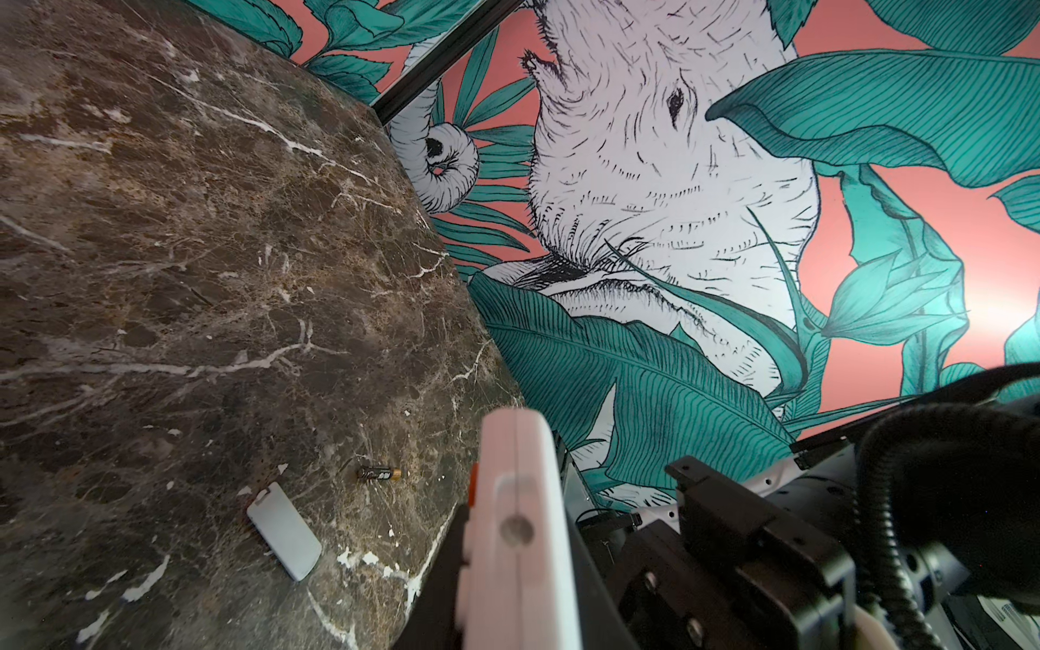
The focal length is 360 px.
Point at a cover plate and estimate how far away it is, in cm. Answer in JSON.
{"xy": [284, 530], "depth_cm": 24.5}
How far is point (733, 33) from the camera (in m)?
0.589
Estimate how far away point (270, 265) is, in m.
0.337
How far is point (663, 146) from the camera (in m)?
0.643
